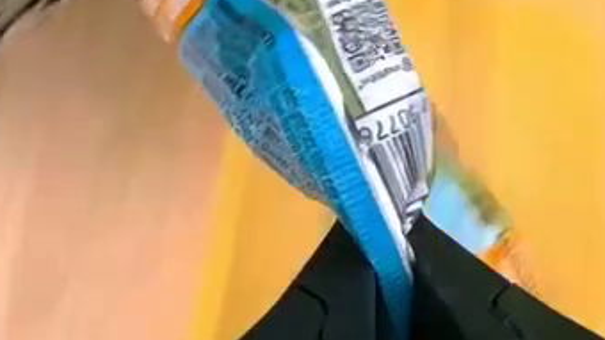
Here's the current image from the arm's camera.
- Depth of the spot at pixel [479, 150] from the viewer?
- Roughly 0.259m
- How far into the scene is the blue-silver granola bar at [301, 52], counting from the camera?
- Roughly 0.085m
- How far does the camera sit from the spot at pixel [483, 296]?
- Roughly 0.072m
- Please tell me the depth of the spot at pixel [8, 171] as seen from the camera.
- Roughly 0.224m
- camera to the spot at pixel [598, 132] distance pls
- Roughly 0.272m
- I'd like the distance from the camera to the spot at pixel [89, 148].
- Roughly 0.231m
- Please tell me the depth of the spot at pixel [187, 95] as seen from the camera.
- Roughly 0.244m
